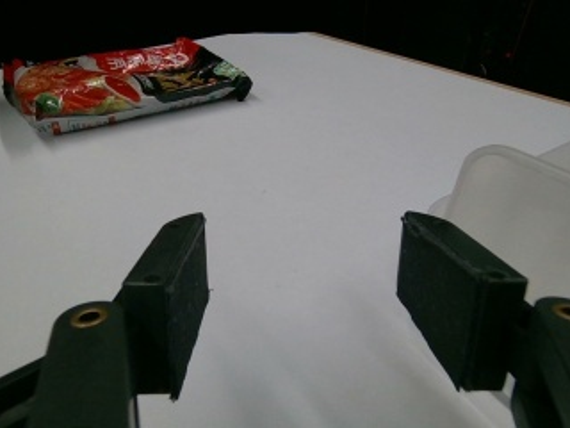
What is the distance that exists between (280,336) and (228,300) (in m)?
0.032

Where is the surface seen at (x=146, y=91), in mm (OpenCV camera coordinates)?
(-125, -110, 344)

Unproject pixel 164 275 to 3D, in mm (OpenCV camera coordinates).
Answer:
(-22, 11, 70)

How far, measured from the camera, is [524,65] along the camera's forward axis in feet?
5.680

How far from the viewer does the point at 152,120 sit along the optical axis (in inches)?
13.62

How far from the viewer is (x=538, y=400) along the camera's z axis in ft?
0.210

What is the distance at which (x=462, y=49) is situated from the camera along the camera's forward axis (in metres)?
1.706

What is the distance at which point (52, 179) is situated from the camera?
26.6 cm

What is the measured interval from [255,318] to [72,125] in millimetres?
250

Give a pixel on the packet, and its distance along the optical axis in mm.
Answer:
(120, 81), 341 mm

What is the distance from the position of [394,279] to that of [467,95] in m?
0.295

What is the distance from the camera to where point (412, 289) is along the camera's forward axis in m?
0.096

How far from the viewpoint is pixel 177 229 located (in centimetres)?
9.1

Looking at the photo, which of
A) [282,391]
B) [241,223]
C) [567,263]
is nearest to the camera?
[567,263]

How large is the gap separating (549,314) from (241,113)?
32.8cm

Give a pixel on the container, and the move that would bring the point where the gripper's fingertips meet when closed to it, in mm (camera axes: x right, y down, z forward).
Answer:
(551, 222), offset (62, -4, -13)

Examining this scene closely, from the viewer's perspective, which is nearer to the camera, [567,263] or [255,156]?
[567,263]

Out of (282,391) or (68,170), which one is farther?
(68,170)

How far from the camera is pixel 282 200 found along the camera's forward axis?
0.251 meters
